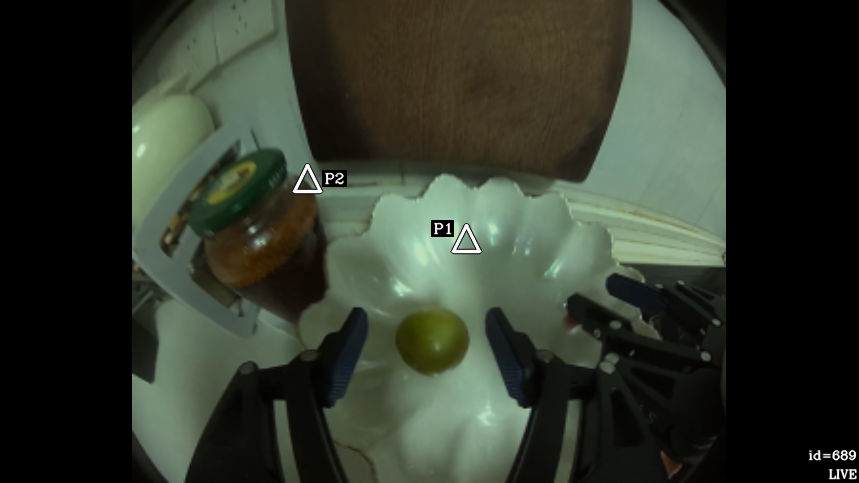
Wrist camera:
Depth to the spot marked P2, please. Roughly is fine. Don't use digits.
twenty-five centimetres
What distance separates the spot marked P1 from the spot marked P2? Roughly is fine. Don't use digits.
twenty centimetres
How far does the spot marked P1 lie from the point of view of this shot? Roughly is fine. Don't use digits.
twenty-three centimetres
